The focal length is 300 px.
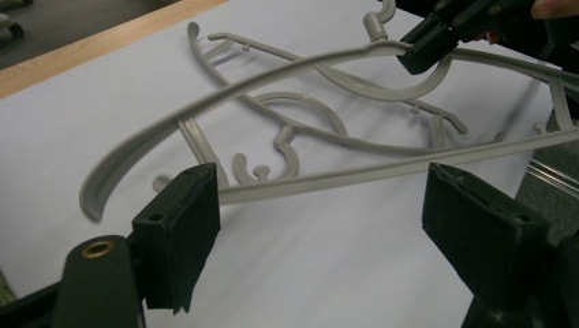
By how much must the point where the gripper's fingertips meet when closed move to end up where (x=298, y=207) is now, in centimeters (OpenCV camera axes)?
(-0.2, 3.2, 15.8)

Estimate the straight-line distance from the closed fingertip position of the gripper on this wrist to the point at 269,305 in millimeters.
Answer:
147

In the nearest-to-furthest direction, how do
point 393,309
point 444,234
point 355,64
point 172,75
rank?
point 444,234 → point 393,309 → point 172,75 → point 355,64

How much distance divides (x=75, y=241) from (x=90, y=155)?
93 mm

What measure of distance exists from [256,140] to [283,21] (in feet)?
0.84

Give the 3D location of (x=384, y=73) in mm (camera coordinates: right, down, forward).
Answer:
(128, -123, 401)

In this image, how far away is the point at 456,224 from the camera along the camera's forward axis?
0.08 m

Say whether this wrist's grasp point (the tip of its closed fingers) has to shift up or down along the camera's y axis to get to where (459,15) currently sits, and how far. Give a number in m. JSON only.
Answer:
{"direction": "up", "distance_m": 0.115}

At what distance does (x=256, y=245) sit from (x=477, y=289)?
7.51 inches

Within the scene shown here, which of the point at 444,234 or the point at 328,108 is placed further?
the point at 328,108

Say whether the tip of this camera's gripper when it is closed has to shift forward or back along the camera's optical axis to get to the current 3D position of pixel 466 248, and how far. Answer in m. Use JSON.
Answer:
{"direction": "back", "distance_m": 0.033}

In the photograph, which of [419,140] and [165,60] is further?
[165,60]

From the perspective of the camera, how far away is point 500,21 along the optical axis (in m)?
0.20

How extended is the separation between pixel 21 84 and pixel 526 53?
2.274 ft

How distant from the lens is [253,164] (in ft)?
0.98

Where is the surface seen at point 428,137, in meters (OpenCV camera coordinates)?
(0.155, -0.030, 0.332)

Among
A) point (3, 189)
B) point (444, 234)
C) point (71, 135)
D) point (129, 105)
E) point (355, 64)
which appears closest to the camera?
point (444, 234)

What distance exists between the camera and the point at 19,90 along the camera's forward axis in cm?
36.9

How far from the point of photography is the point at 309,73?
0.39m

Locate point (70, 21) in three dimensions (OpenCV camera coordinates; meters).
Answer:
(-1.139, -0.741, 1.523)

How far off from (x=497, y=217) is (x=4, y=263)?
32.0 centimetres

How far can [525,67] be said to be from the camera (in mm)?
274

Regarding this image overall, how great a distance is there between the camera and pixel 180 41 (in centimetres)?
42.2

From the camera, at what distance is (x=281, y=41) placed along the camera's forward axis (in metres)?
0.44

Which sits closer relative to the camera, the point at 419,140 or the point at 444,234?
the point at 444,234

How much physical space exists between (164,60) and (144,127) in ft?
0.40

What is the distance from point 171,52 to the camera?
405 millimetres
